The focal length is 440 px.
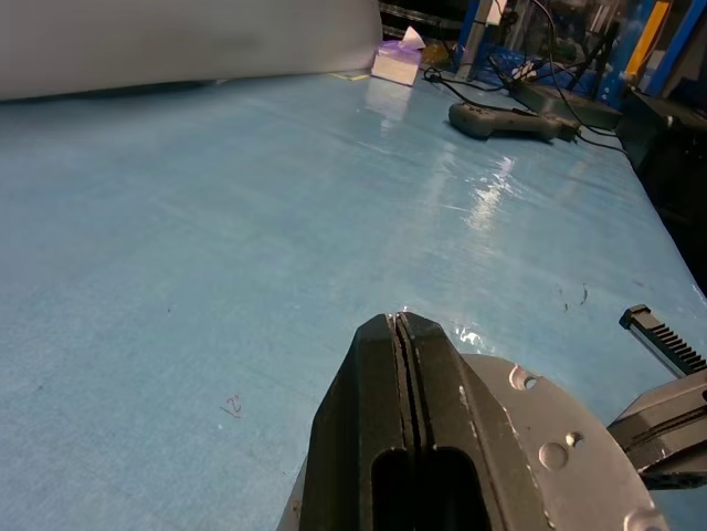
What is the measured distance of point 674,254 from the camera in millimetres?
482

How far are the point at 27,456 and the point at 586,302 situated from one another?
1.211 ft

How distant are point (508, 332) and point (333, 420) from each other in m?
0.258

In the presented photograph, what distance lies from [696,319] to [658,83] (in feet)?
3.127

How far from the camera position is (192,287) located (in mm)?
259

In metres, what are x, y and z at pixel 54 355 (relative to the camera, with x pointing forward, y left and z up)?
(0.197, 0.138, -0.037)

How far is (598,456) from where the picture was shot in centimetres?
8.7

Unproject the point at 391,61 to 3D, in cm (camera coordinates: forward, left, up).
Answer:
(86.5, -7.5, 43.1)

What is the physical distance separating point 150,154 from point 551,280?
14.57 inches

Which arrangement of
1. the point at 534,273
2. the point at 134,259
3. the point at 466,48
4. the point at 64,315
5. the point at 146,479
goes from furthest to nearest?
the point at 466,48 > the point at 534,273 > the point at 134,259 > the point at 64,315 > the point at 146,479

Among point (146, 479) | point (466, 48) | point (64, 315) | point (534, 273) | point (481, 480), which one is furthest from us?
point (466, 48)

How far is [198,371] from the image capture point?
21.0 cm

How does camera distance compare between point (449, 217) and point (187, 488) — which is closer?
point (187, 488)

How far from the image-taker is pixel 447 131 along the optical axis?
64.9 cm

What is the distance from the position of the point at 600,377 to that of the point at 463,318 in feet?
0.318

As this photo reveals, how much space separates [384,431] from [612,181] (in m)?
0.720

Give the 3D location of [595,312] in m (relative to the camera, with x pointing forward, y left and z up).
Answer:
(0.344, -0.193, -0.030)

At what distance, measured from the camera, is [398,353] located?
0.079 m

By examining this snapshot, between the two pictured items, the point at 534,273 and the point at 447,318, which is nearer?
the point at 447,318

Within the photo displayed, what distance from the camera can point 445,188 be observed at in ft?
1.539

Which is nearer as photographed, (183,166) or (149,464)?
(149,464)

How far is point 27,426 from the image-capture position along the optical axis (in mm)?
169

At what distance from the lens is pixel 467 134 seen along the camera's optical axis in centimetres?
65.6
